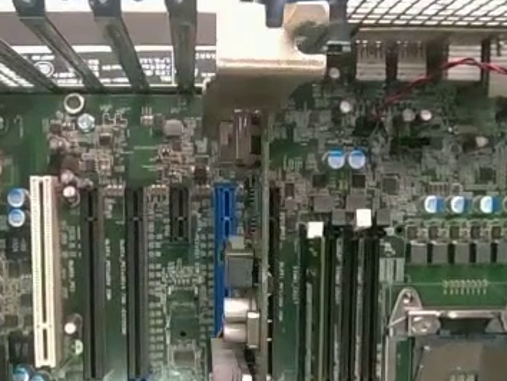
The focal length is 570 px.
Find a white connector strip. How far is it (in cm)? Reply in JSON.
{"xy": [45, 188], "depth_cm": 24.8}
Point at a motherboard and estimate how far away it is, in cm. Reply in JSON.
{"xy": [420, 221], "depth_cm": 26.7}
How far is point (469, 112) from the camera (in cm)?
26.2
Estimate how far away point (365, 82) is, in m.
0.258
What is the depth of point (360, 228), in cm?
25.0
